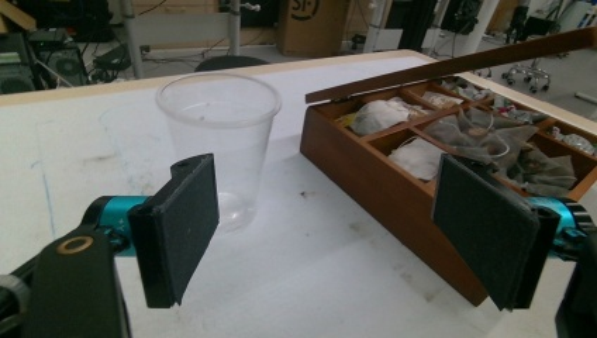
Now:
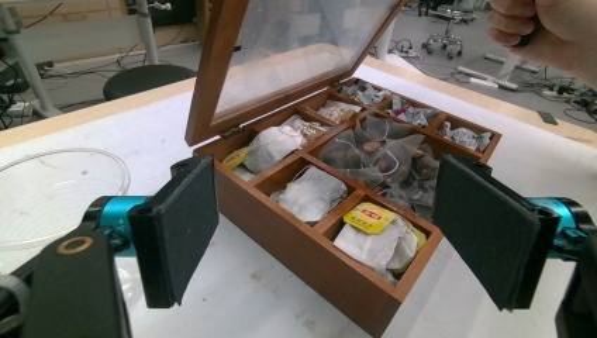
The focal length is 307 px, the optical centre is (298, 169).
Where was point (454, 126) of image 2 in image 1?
[564, 131]
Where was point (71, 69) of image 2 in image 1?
[163, 56]
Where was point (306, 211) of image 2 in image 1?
[417, 170]
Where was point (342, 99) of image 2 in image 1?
[443, 91]
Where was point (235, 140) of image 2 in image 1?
[344, 106]
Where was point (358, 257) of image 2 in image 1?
hidden
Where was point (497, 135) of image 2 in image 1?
out of view
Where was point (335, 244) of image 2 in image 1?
hidden
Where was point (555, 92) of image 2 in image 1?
out of view
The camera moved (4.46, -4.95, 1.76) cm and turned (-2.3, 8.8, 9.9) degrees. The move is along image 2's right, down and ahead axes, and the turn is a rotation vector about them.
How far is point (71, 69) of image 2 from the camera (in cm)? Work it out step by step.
Match in image 1: (163, 56)
Lens distortion: small
Without the rotation = (163, 56) rotated by (2.3, -8.8, -9.9) degrees = (78, 63)
Parallax in x = 78 - 71 = 7 px, too small to triangulate
Depth ≈ 206.2 cm
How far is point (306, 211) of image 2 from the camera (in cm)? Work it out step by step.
Match in image 1: (417, 170)
Lens distortion: small
Without the rotation = (417, 170) rotated by (2.3, -8.8, -9.9) degrees = (363, 142)
Parallax in y = 142 - 211 = -69 px
Pixels from centre = 142 - 169 = -27 px
Depth = (focal length * move down - pixels from centre * move ahead) / parallax = (307 * (-4.95) - (-27) * 1.76) / (-69) = (-1519.65 - (-47.52)) / (-69) = -1472.13 / (-69) = 21.3 cm
